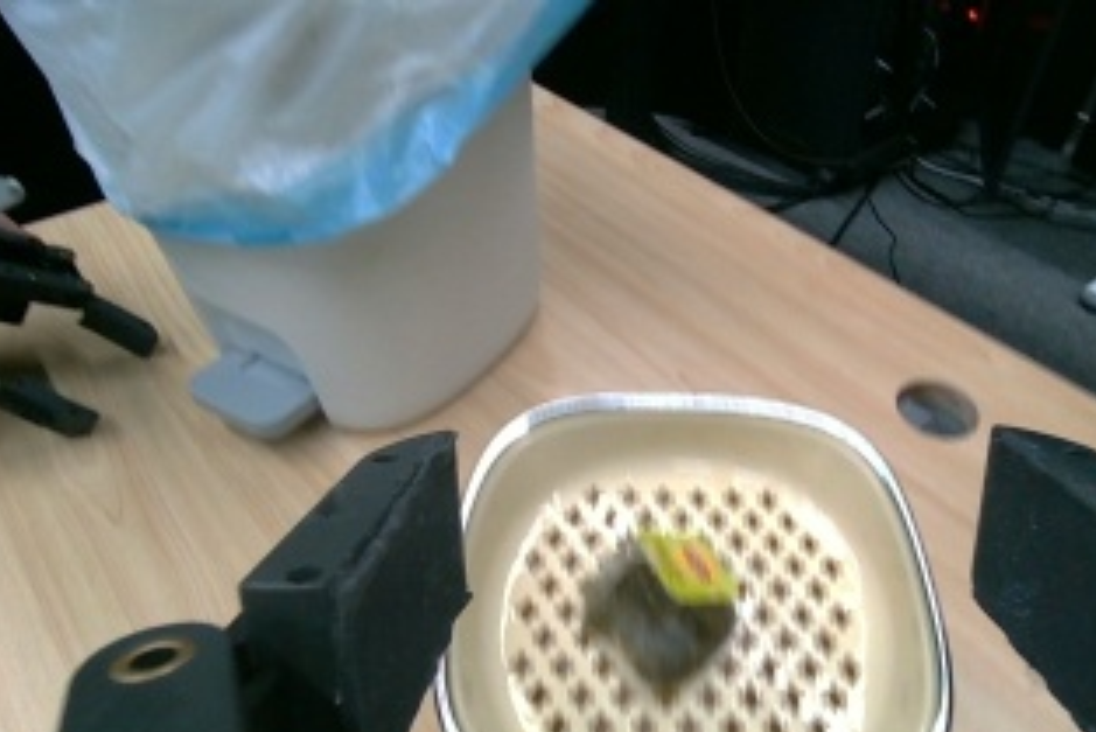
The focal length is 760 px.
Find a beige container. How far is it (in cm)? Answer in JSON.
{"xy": [362, 323], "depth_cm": 37.3}
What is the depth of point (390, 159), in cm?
29.7
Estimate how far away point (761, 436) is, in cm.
27.4
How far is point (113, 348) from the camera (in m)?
0.47
